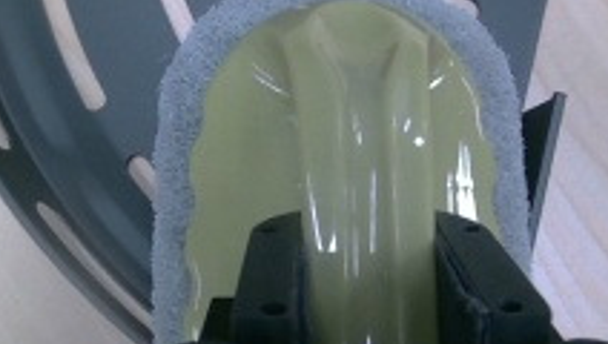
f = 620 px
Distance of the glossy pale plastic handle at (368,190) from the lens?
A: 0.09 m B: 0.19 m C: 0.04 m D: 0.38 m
A
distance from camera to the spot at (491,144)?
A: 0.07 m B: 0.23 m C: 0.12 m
C
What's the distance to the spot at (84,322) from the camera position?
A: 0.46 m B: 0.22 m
B
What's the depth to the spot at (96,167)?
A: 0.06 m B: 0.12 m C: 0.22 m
C
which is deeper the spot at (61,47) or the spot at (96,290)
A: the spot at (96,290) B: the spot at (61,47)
B
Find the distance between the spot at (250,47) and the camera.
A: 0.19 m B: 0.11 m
B
